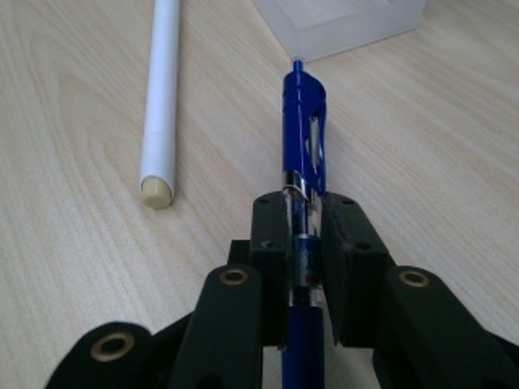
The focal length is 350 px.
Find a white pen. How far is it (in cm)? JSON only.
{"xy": [156, 180], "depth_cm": 13.1}
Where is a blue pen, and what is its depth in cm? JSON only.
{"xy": [304, 109], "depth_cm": 10.7}
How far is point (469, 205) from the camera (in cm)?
13.2
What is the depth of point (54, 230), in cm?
13.3
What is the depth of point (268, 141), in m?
0.150
